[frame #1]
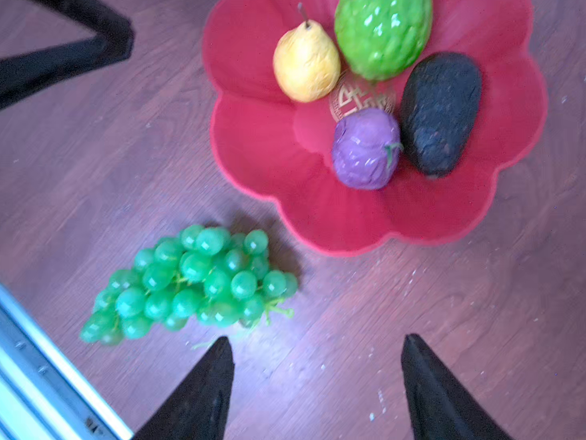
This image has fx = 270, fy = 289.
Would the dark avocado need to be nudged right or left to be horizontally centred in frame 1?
left
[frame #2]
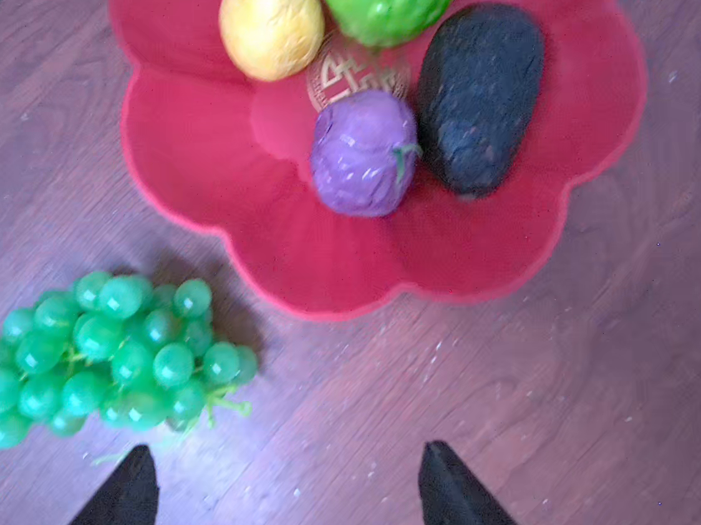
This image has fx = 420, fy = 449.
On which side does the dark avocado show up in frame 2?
right
